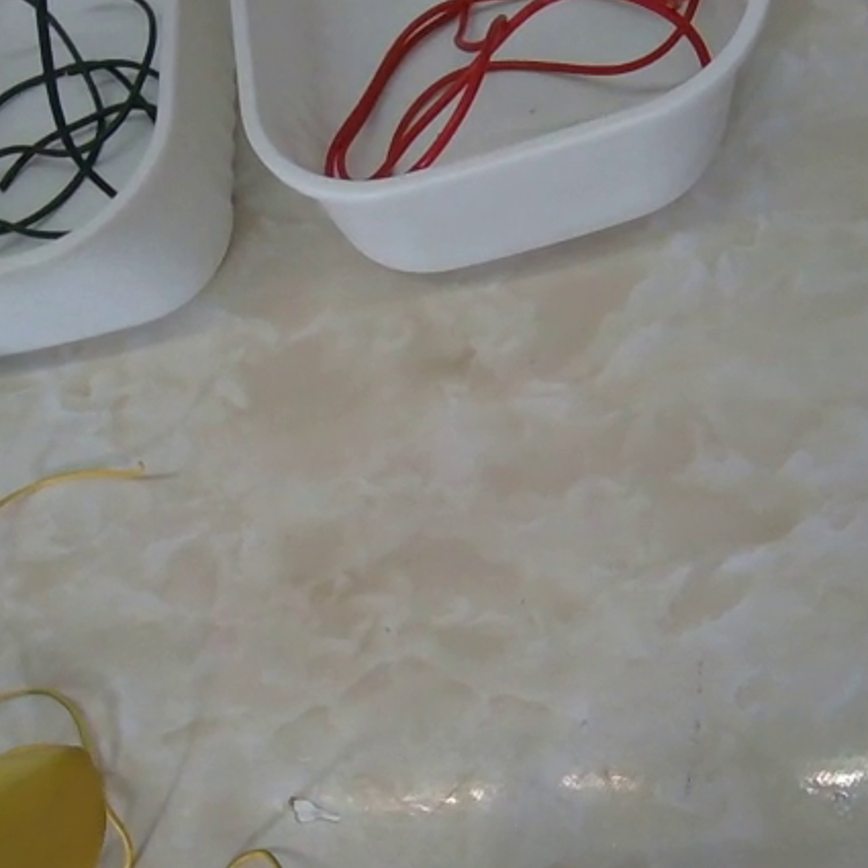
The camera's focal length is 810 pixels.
Question: Does pointing the jaws straight at the white tray near [556, 158] require an upward or a downward shift in the gripper camera image?
Answer: up

Question: Which way must you shift to be aligned with the white tray near [556, 158]: left or right?
Answer: right

Question: Along the tool's pointing axis, how far past the tip is the white tray near [556, 158]? In m, please.
Answer: 0.175 meters

